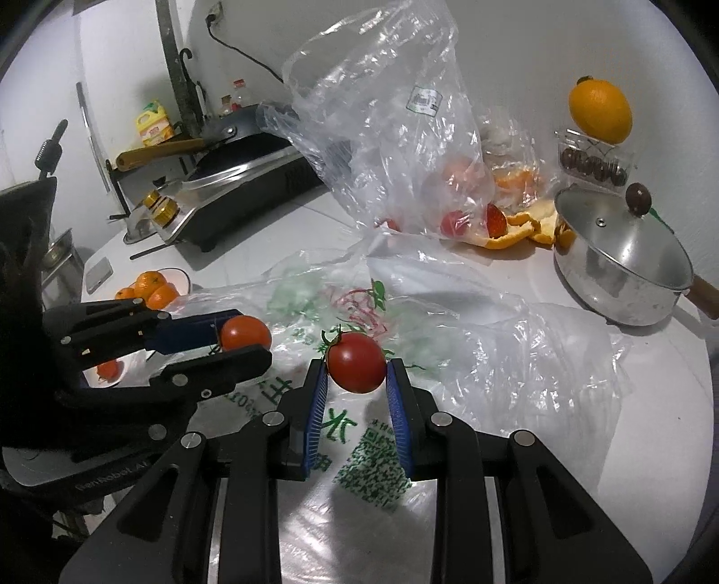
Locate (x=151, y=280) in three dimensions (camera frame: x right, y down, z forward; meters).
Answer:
(-0.230, -0.015, 0.252)

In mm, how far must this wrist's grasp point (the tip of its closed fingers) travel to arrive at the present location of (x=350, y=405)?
54

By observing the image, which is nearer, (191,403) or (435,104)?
(191,403)

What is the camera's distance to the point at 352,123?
246mm

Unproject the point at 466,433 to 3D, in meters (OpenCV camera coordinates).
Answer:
(0.033, 0.041, 0.069)

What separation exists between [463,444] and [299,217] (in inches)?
14.59

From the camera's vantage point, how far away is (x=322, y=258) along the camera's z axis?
220 mm

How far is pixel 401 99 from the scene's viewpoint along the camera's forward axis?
225mm

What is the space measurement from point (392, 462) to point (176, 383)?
121 millimetres

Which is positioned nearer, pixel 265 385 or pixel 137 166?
pixel 265 385

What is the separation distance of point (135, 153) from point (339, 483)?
44.3cm

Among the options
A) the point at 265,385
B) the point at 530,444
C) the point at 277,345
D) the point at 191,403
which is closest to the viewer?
the point at 530,444

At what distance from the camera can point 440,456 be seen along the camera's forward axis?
0.066 meters

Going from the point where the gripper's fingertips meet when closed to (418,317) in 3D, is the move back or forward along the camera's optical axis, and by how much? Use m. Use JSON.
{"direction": "forward", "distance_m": 0.031}

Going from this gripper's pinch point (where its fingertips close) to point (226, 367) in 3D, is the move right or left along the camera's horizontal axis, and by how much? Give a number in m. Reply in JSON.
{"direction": "left", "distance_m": 0.059}

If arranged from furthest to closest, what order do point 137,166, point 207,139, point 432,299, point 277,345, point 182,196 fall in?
point 207,139 > point 182,196 > point 137,166 > point 277,345 > point 432,299

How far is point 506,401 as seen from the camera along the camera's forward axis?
3.79 inches

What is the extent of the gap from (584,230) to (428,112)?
0.593ft

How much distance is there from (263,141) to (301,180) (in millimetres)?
108

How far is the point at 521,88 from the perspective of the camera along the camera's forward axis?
30.4 centimetres

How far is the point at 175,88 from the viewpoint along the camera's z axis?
0.725 meters

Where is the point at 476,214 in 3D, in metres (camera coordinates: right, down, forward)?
(0.117, -0.076, 0.241)

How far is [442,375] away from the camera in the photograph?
0.489 ft

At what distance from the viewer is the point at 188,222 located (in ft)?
0.960

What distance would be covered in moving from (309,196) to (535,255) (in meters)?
0.352

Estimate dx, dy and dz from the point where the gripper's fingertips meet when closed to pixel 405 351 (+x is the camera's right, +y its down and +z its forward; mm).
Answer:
(31, 0, 41)
